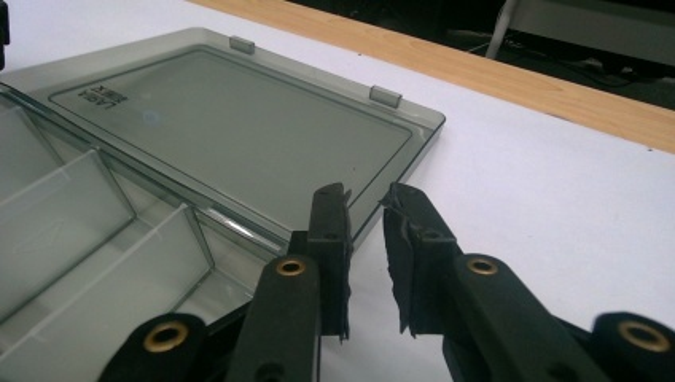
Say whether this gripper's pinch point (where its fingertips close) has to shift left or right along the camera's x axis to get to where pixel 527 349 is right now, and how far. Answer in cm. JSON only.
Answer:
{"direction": "right", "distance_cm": 1.9}

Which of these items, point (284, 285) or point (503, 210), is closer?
point (284, 285)

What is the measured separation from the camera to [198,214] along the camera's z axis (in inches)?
4.50

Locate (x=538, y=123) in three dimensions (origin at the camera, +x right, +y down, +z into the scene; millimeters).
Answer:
(130, -44, 222)

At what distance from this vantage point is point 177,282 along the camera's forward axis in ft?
0.413

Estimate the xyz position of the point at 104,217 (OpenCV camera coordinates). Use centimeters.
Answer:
(-9.7, 1.1, 14.3)

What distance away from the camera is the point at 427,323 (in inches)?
3.14

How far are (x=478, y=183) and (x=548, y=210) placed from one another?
1.41 inches

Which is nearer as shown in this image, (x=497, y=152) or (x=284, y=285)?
(x=284, y=285)

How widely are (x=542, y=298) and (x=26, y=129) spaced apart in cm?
22.9

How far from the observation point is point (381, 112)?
216 millimetres

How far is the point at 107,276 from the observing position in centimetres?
9.7

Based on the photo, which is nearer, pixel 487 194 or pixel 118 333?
pixel 118 333

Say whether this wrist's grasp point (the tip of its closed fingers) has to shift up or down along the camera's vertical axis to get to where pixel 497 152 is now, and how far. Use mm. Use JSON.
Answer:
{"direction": "up", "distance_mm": 29}

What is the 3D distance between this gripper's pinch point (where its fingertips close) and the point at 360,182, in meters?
0.067

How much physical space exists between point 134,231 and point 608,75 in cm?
202.7

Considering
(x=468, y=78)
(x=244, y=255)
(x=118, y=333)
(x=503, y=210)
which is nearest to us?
(x=118, y=333)

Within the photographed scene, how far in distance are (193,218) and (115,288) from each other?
0.030m

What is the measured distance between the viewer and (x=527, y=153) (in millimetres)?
201

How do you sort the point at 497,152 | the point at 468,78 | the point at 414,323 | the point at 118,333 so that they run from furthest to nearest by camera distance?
the point at 468,78 → the point at 497,152 → the point at 118,333 → the point at 414,323

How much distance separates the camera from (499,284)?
2.50 inches

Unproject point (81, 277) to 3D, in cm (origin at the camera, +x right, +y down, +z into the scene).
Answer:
(-10.3, 3.5, 13.8)

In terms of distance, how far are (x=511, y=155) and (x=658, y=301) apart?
0.307 feet

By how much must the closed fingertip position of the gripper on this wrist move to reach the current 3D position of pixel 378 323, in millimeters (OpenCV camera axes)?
(7, 44, 20)

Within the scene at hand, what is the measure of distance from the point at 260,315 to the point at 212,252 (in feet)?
0.280

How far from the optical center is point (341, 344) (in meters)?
0.127

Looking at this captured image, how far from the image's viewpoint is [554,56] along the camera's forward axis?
5.381ft
